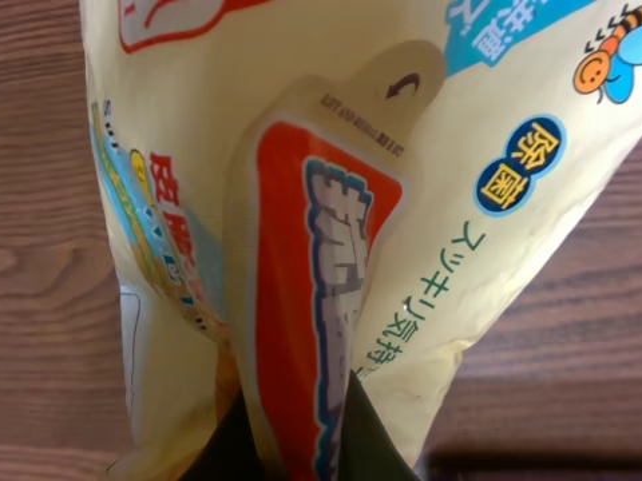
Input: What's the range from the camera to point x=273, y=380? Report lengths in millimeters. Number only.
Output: 66
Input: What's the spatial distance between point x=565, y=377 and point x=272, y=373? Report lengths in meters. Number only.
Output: 0.178
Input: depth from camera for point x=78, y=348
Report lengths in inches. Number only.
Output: 8.8
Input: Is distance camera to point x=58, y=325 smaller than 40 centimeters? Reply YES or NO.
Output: YES
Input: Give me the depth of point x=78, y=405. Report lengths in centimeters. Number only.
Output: 23.5
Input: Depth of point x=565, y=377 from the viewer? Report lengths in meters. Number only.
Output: 0.197
